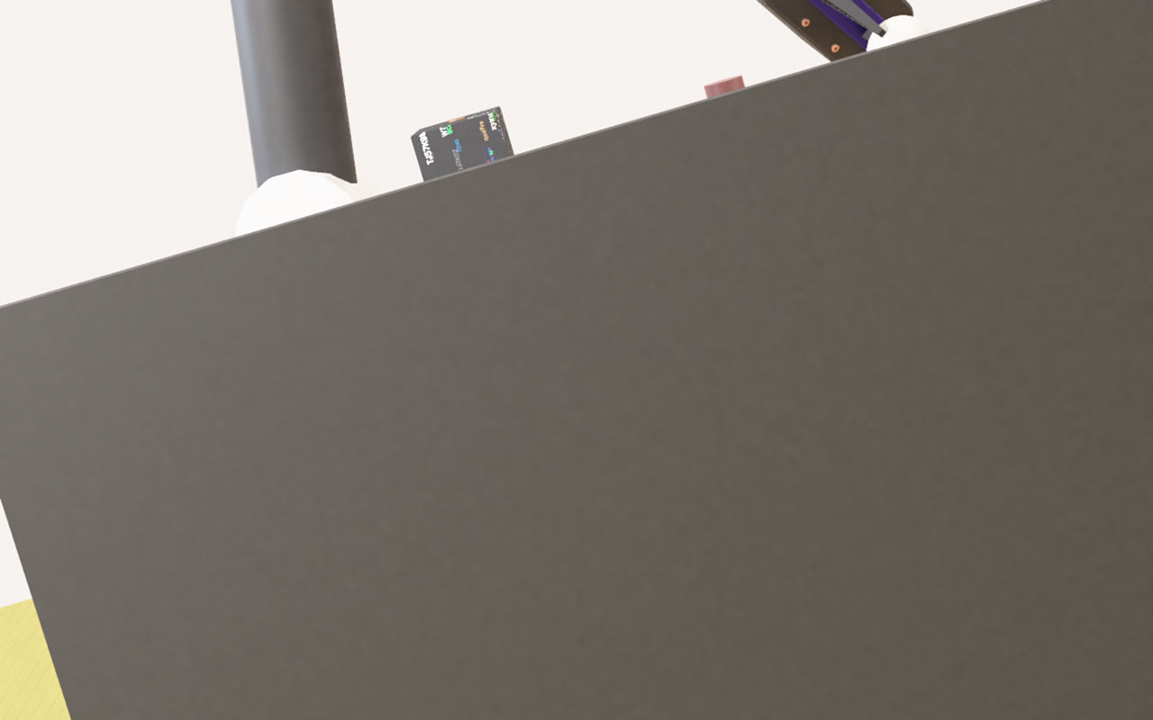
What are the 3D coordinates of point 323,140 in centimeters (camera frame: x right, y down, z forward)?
(-15.2, -13.2, 193.7)

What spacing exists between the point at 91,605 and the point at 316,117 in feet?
1.38

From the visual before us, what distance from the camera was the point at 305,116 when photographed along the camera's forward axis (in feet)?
6.33

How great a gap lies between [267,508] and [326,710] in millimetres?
108

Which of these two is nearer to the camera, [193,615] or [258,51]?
[193,615]

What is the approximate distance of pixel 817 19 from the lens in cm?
195.3

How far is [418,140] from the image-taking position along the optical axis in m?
2.33

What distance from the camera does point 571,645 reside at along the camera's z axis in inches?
64.26

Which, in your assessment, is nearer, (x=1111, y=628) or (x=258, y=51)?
(x=1111, y=628)

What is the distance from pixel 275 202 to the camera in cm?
192.6

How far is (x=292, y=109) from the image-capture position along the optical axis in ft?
6.33

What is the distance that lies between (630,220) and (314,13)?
1.299 feet

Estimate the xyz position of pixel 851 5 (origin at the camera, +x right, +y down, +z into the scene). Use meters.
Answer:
(0.162, -0.209, 1.904)

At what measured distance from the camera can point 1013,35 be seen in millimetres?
1601

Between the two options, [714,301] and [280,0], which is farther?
[280,0]

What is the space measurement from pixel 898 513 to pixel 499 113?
81.5cm

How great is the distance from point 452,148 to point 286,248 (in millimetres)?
737

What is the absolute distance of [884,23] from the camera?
1.91 metres

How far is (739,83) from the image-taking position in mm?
2394

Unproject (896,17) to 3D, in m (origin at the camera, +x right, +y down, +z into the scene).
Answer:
(0.189, -0.203, 1.909)
